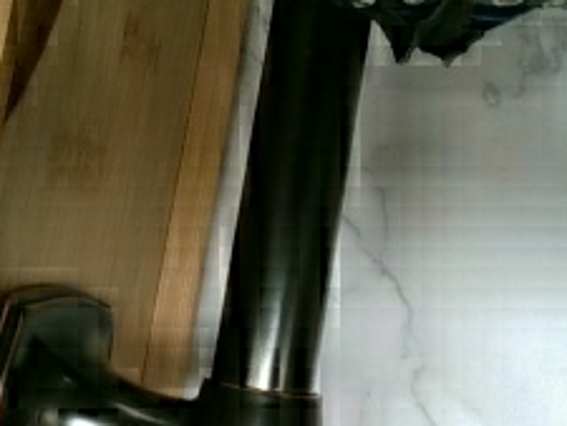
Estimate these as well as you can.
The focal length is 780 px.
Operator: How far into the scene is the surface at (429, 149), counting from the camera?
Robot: 9 in from the camera.
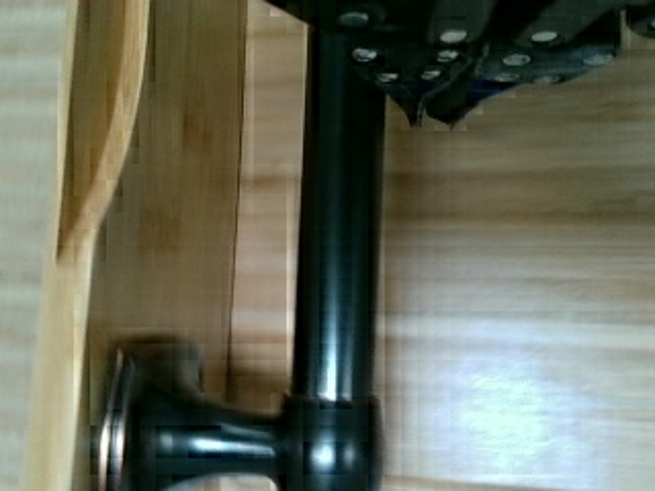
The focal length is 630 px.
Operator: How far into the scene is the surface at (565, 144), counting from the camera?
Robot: 8 in from the camera.
